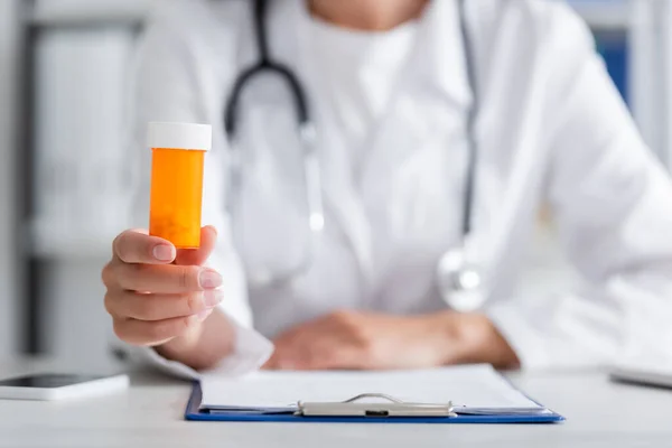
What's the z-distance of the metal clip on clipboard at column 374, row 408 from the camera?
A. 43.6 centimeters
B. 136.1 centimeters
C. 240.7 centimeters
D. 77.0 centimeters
D
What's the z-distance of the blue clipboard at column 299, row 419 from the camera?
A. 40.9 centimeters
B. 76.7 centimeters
B
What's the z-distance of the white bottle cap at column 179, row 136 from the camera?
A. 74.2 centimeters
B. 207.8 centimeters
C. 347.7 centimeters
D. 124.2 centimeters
A
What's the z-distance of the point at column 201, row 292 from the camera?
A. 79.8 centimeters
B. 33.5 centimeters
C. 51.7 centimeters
A
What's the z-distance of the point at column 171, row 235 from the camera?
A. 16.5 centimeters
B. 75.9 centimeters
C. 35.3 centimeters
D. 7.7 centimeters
B
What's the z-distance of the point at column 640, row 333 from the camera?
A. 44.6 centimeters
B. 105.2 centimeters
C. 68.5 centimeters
B
